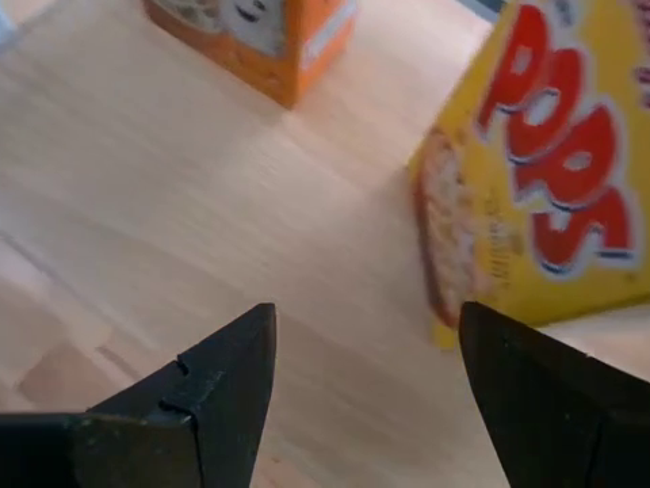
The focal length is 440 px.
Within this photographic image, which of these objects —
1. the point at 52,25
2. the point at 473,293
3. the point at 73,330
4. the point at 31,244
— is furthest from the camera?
the point at 73,330

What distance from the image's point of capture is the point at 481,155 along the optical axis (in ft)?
0.372

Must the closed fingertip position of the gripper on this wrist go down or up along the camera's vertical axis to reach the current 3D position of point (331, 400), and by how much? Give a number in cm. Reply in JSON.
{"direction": "down", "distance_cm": 3.2}

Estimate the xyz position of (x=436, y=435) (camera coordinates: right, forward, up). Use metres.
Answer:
(0.036, 0.141, -0.062)

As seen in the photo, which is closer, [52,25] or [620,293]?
[620,293]

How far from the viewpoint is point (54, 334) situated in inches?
10.75

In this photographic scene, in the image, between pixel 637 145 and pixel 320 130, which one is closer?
pixel 637 145

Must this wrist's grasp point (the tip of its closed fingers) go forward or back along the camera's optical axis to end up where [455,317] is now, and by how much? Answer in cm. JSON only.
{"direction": "forward", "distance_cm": 2.5}

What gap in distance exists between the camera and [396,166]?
170 millimetres

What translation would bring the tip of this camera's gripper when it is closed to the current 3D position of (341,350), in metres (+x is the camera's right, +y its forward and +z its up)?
(-0.007, 0.037, -0.017)

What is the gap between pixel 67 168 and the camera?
15.4 centimetres

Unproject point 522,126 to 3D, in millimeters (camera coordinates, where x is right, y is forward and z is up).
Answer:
(44, 96, 26)

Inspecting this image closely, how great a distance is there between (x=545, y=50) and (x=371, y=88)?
9.8 centimetres

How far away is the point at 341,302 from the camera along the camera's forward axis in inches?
5.96

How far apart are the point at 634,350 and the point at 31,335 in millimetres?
316

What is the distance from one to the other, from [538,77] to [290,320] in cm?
10.0

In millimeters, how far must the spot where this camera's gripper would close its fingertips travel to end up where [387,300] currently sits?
46

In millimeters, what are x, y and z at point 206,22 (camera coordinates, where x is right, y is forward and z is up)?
(-41, 154, 77)

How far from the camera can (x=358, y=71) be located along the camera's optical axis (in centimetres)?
18.1

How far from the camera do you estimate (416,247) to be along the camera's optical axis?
16.1 centimetres

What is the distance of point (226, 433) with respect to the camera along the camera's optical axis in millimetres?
73

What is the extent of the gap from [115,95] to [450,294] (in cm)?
14.0

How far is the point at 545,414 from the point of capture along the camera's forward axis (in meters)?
0.069

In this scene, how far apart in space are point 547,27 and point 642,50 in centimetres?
2.5

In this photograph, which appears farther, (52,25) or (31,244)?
(52,25)

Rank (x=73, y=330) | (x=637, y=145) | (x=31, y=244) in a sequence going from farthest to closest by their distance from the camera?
(x=73, y=330), (x=31, y=244), (x=637, y=145)

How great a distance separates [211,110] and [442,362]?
0.125m
